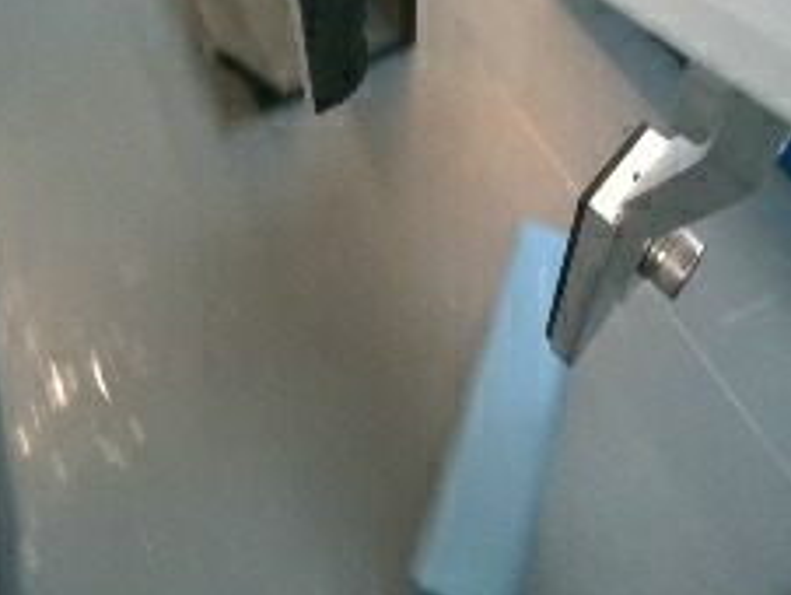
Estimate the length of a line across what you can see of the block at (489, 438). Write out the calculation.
Real span ≈ 2.6 cm
Edge pixels: (457, 431), (546, 451)
Span in pixels = √((546 - 457)² + (451 - 431)²) = 91 px
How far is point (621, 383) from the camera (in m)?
0.21
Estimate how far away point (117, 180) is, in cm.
25.4
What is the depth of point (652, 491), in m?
0.19
